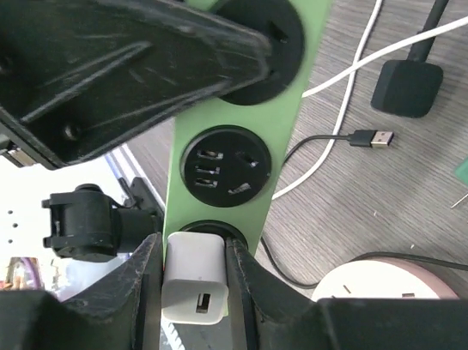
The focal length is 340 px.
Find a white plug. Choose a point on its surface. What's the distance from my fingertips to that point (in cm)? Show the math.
Where the fingertips would meet: at (197, 244), depth ≈ 14.9 cm
White plug: at (196, 280), depth ≈ 12.1 cm
Forward = object depth − fingertip depth = 12.1 − 14.9 = -2.8 cm
Right of the fingertips ≈ 0.0 cm
Down from the fingertips ≈ 1.0 cm
Total distance = √(forward² + right² + down²) = √((-2.8)² + 0.0² + 1.0²) = 3.0 cm
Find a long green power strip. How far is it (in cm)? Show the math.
Pixel: (270, 118)
Opposite edges: (198, 104), (291, 133)
Span in the image = √((291 − 198)² + (133 − 104)²) = 97 px
Actual span ≈ 3.7 cm
Depth = focal length × actual span / span in the image = 340 × 3.7 / 97 = 13.0 cm
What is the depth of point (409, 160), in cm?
23.7
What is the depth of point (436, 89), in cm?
21.7
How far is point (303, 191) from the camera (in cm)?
30.4
